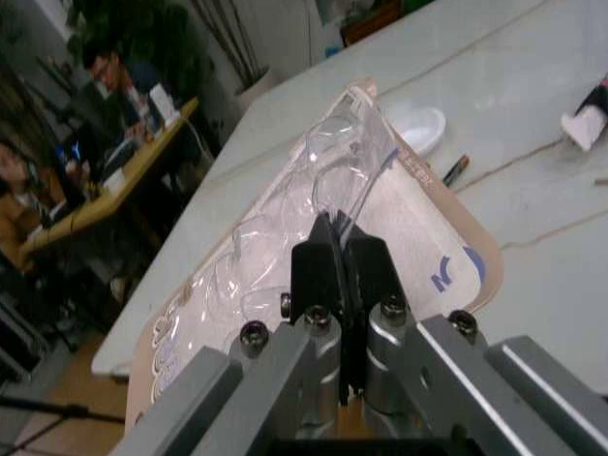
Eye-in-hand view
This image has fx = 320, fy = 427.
### Please determine how far apart the surface at <321, 30> and the surface at <546, 115> are.
A. 1.3 meters
B. 2.2 meters
C. 0.4 meters
D. 0.7 meters
B

### Which object, the surface at <546, 115> or the surface at <30, 37>, has more distance to the camera?
A. the surface at <546, 115>
B. the surface at <30, 37>
B

### Give me the range from the camera to the surface at <142, 44>.
A. 3.1 meters
B. 4.4 meters
C. 6.3 meters
D. 2.2 meters
D

